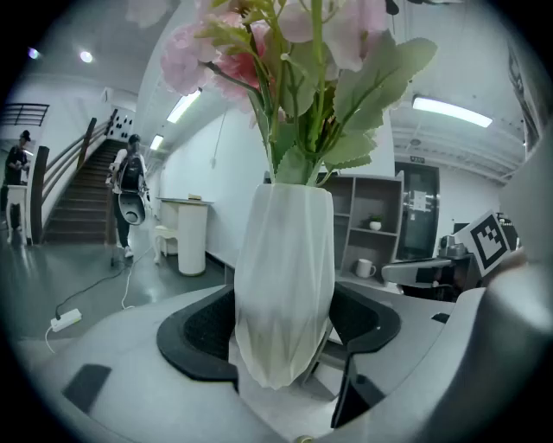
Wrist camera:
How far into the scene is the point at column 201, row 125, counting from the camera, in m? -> ~2.059 m
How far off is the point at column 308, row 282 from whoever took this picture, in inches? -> ~3.2 in
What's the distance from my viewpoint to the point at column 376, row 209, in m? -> ~0.675 m
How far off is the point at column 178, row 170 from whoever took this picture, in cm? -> ~252.9 cm
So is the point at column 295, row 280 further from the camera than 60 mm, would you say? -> yes
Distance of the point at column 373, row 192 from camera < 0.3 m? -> no
